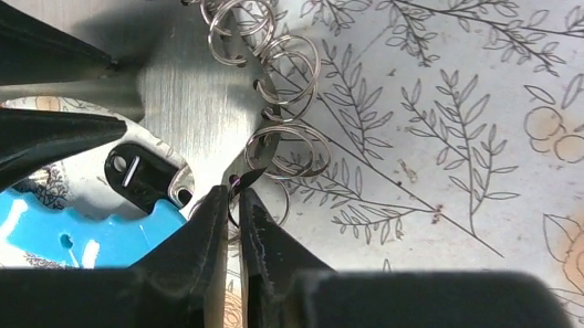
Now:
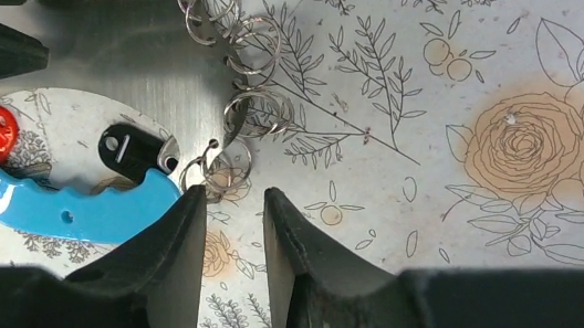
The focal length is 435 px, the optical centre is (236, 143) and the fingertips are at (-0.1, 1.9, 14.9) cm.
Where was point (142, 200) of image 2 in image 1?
[147, 232]
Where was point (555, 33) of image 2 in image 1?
out of view
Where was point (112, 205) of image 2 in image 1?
[115, 234]
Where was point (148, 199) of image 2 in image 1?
[155, 232]
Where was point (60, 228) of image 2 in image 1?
[58, 252]
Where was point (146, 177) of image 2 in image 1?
[155, 209]
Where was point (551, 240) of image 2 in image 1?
out of view
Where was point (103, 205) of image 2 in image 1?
[105, 233]
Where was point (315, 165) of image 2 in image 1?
[369, 239]
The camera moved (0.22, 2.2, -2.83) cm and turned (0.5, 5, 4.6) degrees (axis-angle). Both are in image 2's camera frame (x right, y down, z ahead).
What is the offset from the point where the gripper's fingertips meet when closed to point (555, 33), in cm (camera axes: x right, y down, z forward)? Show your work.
Same point in image 1: out of view, so can't triangulate
Estimated depth: about 14.5 cm
Right of the camera: about 10.8 cm
Down from the camera: about -3.7 cm
Offset = (right, down, depth) - fingertips = (10.8, -3.7, 14.5) - (-0.1, 1.9, 14.9) = (10.9, -5.6, -0.4) cm
Would closing now pinch that exact spot? no
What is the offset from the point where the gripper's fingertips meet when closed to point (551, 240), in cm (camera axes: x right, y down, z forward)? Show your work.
Same point in image 1: out of view, so can't triangulate
Estimated depth: about 16.6 cm
Right of the camera: about 12.2 cm
Down from the camera: about 3.8 cm
Offset = (right, down, depth) - fingertips = (12.2, 3.8, 16.6) - (-0.1, 1.9, 14.9) = (12.3, 1.9, 1.7) cm
Would closing now pinch that exact spot? no
